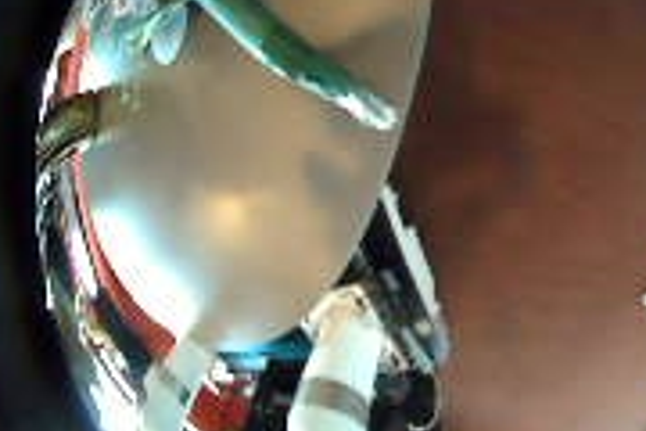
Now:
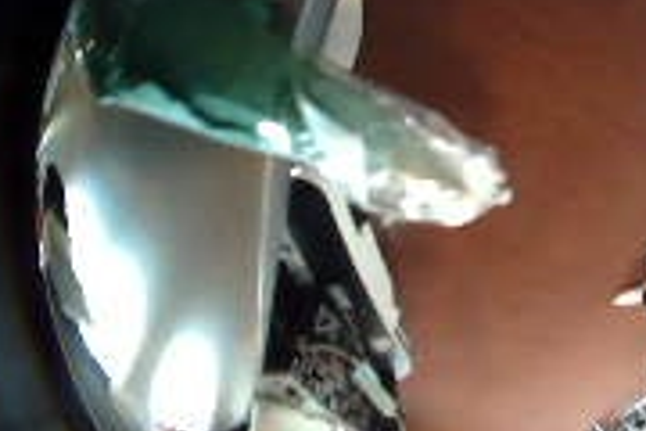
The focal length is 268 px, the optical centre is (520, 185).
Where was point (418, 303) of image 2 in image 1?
[456, 302]
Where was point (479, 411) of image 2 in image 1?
[517, 418]
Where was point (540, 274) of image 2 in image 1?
[567, 274]
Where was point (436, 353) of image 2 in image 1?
[472, 356]
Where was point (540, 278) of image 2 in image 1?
[567, 277]
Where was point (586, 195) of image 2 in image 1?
[603, 197]
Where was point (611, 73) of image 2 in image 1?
[612, 85]
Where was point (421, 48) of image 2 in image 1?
[448, 82]
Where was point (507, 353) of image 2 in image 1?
[542, 355]
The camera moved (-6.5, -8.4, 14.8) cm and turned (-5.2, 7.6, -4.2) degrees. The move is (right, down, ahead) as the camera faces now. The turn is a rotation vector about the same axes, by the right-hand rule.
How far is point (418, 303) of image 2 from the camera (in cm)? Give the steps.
In image 1: (456, 302)
Lens distortion: too large to triangulate
Estimated depth ≈ 107.4 cm
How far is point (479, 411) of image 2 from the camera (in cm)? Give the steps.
In image 1: (517, 418)
Lens distortion: too large to triangulate
Estimated depth ≈ 163.1 cm
